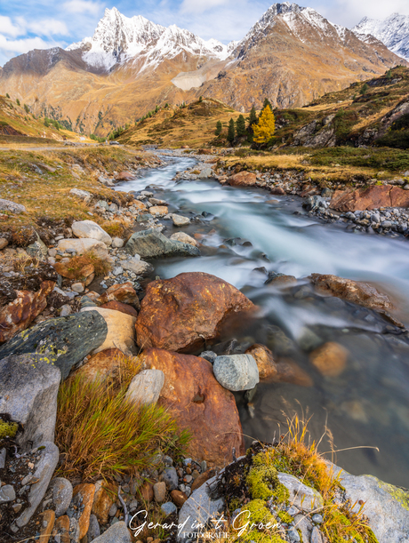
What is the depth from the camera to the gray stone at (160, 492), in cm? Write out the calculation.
Edge pixels: (159, 481), (160, 502)
True span across the line of sight: about 23.6 cm
Span in pixels = sqrt((160 - 159)^2 + (502 - 481)^2) = 21 px
Focal length: about 230 px
Depth = focal length * true span / span in pixels = 230 * 23.6 / 21 = 258.5 cm
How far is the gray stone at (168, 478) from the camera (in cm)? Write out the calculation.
Edge pixels: (170, 466), (170, 490)
True span across the line of sight: about 28.9 cm
Span in pixels = 490 - 466 = 24 px
Depth = focal length * true span / span in pixels = 230 * 28.9 / 24 = 277.0 cm
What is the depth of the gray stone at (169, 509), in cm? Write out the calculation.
Edge pixels: (161, 510), (176, 506)
True span across the line of sight: about 16.3 cm
Span in pixels = sqrt((176 - 161)^2 + (510 - 506)^2) = 16 px
Depth = focal length * true span / span in pixels = 230 * 16.3 / 16 = 234.3 cm
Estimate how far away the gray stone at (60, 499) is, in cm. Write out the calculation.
Edge pixels: (55, 477), (63, 514)
True span across the line of sight: about 31.4 cm
Span in pixels = sqrt((63 - 55)^2 + (514 - 477)^2) = 38 px
Depth = focal length * true span / span in pixels = 230 * 31.4 / 38 = 190.1 cm
